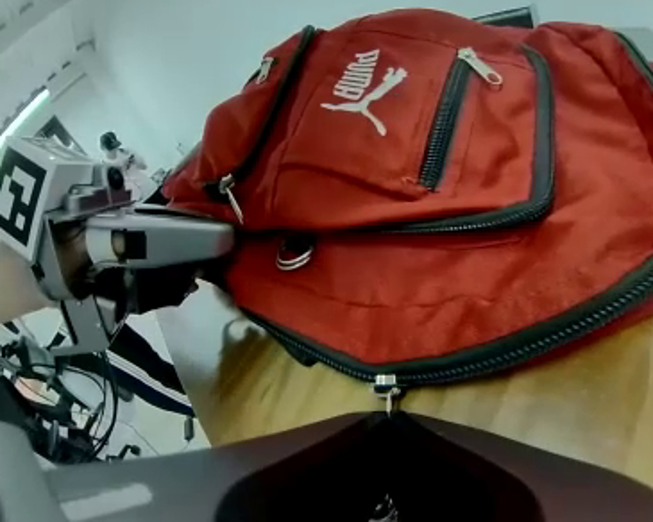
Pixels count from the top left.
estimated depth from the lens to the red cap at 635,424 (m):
Red cap not visible.
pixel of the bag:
500,192
